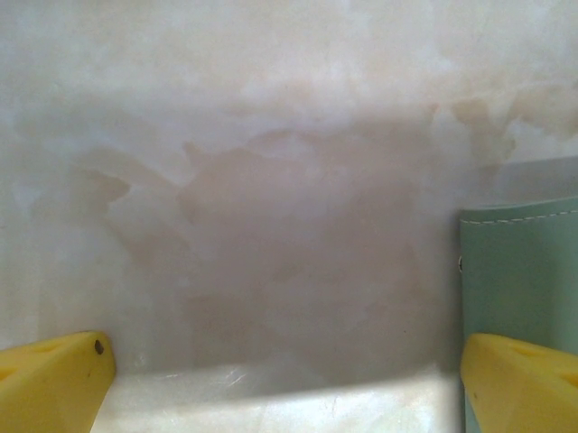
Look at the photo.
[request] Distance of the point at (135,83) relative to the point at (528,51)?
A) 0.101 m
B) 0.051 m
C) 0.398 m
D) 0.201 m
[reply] A)
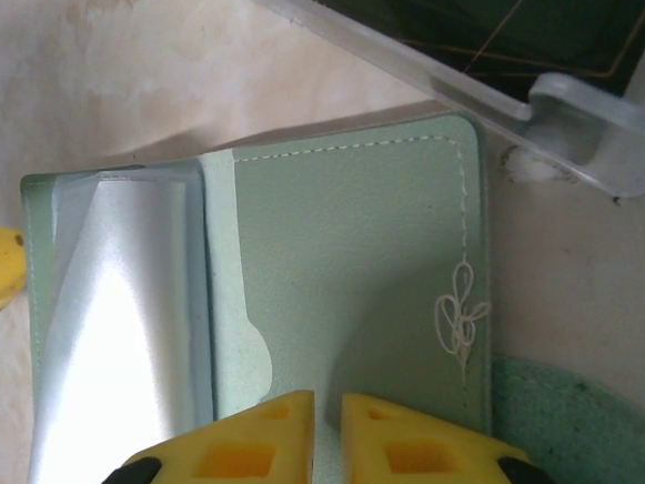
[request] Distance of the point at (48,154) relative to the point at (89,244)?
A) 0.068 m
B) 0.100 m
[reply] B)
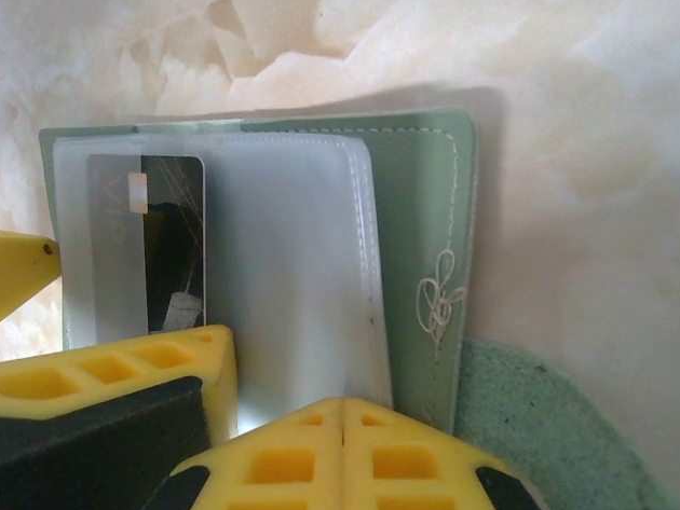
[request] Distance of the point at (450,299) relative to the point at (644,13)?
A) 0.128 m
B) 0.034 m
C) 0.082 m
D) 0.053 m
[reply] D)
